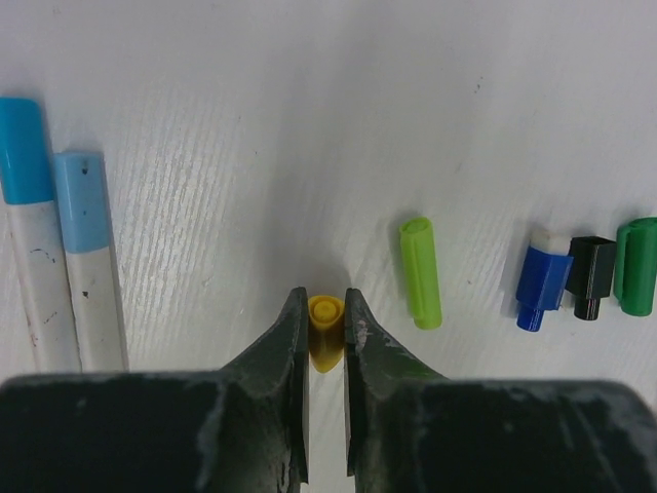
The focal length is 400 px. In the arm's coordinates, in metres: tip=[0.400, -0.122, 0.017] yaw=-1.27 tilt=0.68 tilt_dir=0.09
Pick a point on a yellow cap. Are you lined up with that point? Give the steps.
Yellow cap: pixel (324, 308)
Going straight down, the gripper lands at: (328, 297)
Error right in the picture ~ -0.003 m
Error up in the picture ~ 0.000 m
Picture right, in the arm's axes = (cos(yaw), sin(yaw)) = (cos(-1.27), sin(-1.27)) = (0.296, -0.955)
Picture up, in the arm's axes = (-sin(yaw), cos(yaw)) = (0.955, 0.296)
Move = error right * picture right + error up * picture up = -0.003 * (0.296, -0.955) + 0.000 * (0.955, 0.296) = (-0.001, 0.003) m
Goal = tip + move = (0.400, -0.122) + (-0.001, 0.003) = (0.399, -0.119) m
Distance to move = sqrt((-0.001)**2 + 0.003**2) = 0.003 m
Lined up (within 0.02 m)? 0.003 < 0.02, so yes
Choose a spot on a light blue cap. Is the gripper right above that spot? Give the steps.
Light blue cap: pixel (78, 169)
Going straight down, the gripper lands at: (328, 297)
Error right in the picture ~ -0.076 m
Error up in the picture ~ 0.048 m
Picture right, in the arm's axes = (cos(yaw), sin(yaw)) = (cos(-1.27), sin(-1.27)) = (0.296, -0.955)
Picture up, in the arm's axes = (-sin(yaw), cos(yaw)) = (0.955, 0.296)
Move = error right * picture right + error up * picture up = -0.076 * (0.296, -0.955) + 0.048 * (0.955, 0.296) = (0.023, 0.087) m
Goal = tip + move = (0.400, -0.122) + (0.023, 0.087) = (0.423, -0.035) m
Distance to move = sqrt(0.023**2 + 0.087**2) = 0.090 m
Lined up (within 0.02 m)? 0.090 >= 0.02, so no
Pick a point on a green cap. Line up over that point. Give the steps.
Green cap: pixel (418, 251)
Going straight down, the gripper lands at: (328, 297)
Error right in the picture ~ 0.032 m
Error up in the picture ~ 0.017 m
Picture right, in the arm's axes = (cos(yaw), sin(yaw)) = (cos(-1.27), sin(-1.27)) = (0.296, -0.955)
Picture up, in the arm's axes = (-sin(yaw), cos(yaw)) = (0.955, 0.296)
Move = error right * picture right + error up * picture up = 0.032 * (0.296, -0.955) + 0.017 * (0.955, 0.296) = (0.026, -0.026) m
Goal = tip + move = (0.400, -0.122) + (0.026, -0.026) = (0.426, -0.148) m
Distance to move = sqrt(0.026**2 + (-0.026)**2) = 0.037 m
Already lined up (within 0.02 m)? 0.037 >= 0.02, so no
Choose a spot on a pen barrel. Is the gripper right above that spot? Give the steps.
Pen barrel: pixel (35, 226)
Going straight down, the gripper lands at: (328, 297)
Error right in the picture ~ -0.092 m
Error up in the picture ~ 0.031 m
Picture right, in the arm's axes = (cos(yaw), sin(yaw)) = (cos(-1.27), sin(-1.27)) = (0.296, -0.955)
Picture up, in the arm's axes = (-sin(yaw), cos(yaw)) = (0.955, 0.296)
Move = error right * picture right + error up * picture up = -0.092 * (0.296, -0.955) + 0.031 * (0.955, 0.296) = (0.002, 0.097) m
Goal = tip + move = (0.400, -0.122) + (0.002, 0.097) = (0.402, -0.025) m
Distance to move = sqrt(0.002**2 + 0.097**2) = 0.097 m
Lined up (within 0.02 m)? 0.097 >= 0.02, so no
